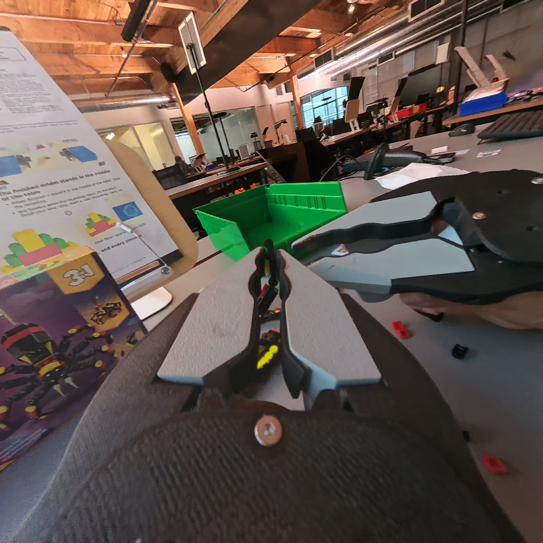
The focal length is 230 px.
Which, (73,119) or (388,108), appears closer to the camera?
(73,119)

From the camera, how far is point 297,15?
343.2cm

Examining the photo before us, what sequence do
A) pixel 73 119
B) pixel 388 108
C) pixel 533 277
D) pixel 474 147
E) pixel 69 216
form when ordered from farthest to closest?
pixel 388 108 > pixel 474 147 > pixel 73 119 > pixel 69 216 > pixel 533 277

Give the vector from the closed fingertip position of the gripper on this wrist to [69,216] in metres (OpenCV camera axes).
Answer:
(-0.259, -0.056, 0.140)

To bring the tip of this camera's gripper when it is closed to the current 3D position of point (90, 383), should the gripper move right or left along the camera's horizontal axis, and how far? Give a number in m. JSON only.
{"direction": "left", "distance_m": 0.185}

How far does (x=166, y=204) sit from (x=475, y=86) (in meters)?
5.727

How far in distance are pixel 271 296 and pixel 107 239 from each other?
281mm

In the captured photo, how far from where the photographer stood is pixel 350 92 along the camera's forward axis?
9.372 ft

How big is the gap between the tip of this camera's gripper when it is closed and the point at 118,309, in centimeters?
19.1

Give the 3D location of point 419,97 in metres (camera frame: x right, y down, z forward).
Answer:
(2.910, -3.434, 4.487)

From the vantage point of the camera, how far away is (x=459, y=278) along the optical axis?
0.121 metres

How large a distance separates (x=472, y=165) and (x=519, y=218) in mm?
623

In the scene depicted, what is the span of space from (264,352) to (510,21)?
8.214 metres

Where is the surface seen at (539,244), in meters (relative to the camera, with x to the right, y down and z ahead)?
(0.134, -0.013, 0.114)

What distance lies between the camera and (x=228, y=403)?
170mm

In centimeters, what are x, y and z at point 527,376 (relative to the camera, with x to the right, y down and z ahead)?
(18.2, 7.5, 16.2)

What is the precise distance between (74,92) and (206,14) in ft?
10.873

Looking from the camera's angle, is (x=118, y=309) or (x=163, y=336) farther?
(x=118, y=309)

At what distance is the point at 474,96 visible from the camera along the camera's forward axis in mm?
1895

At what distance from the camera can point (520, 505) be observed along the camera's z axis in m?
0.114

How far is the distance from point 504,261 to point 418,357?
110 millimetres

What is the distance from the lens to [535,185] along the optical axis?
0.132 metres

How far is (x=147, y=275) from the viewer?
305 mm

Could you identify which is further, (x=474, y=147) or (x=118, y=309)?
(x=474, y=147)

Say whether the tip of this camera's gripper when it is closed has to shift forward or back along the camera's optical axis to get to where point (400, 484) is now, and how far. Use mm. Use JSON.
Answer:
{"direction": "back", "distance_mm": 110}

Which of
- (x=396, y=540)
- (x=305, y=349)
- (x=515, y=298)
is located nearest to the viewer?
(x=396, y=540)

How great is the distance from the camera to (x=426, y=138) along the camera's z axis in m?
1.147
